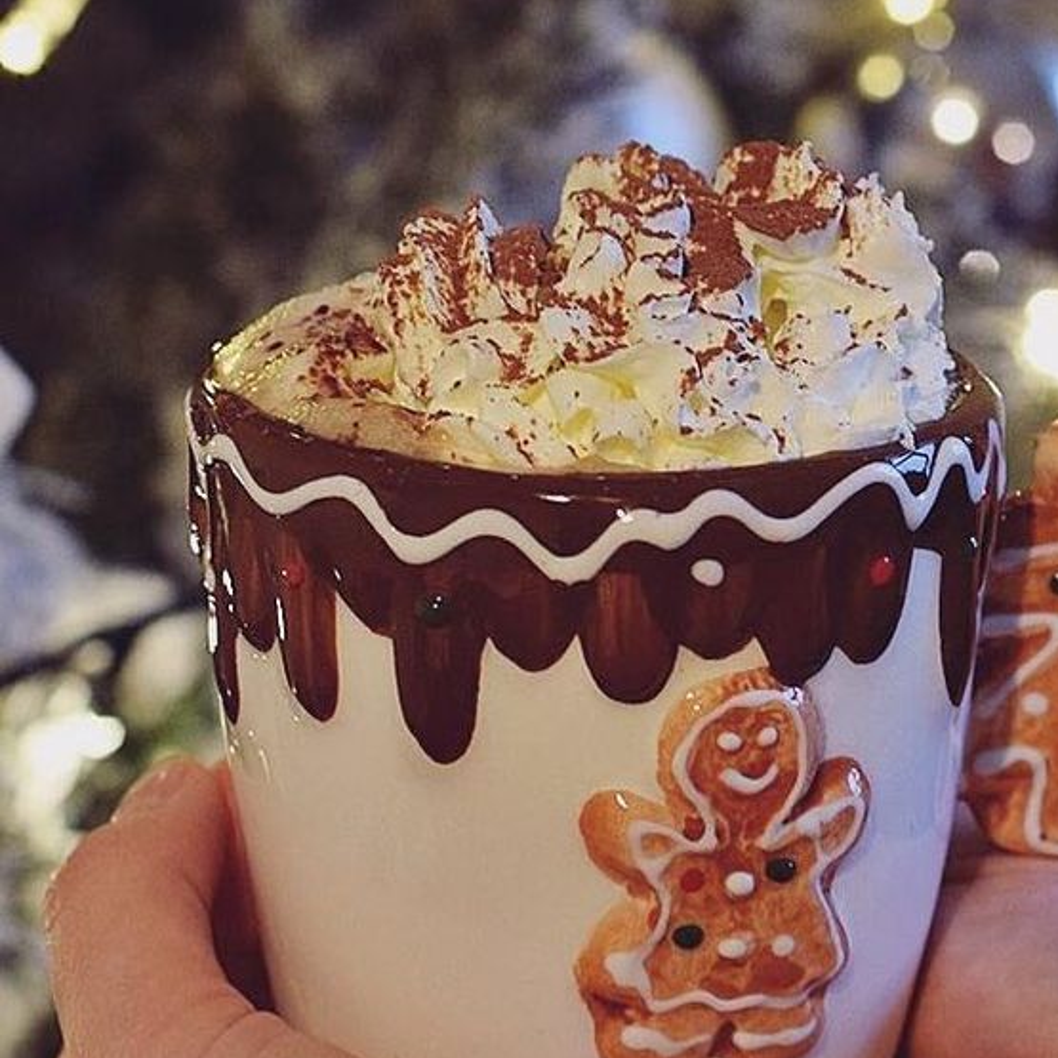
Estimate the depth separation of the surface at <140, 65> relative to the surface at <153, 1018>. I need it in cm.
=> 21.5
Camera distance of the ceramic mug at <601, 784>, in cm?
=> 39.9
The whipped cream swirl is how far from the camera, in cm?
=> 39.4
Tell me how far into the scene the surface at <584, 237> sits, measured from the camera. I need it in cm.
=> 40.3
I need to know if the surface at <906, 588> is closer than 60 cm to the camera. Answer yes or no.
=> yes
